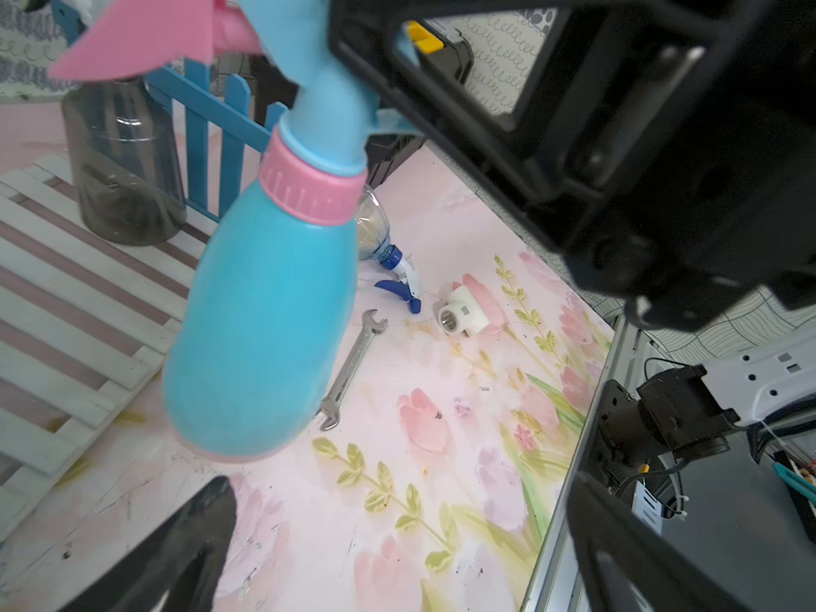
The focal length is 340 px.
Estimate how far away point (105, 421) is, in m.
0.248
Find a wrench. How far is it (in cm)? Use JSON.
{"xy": [374, 326], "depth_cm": 41.6}
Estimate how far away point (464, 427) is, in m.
0.394
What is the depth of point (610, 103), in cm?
7.7
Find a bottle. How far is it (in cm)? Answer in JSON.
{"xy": [116, 122], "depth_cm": 25.0}
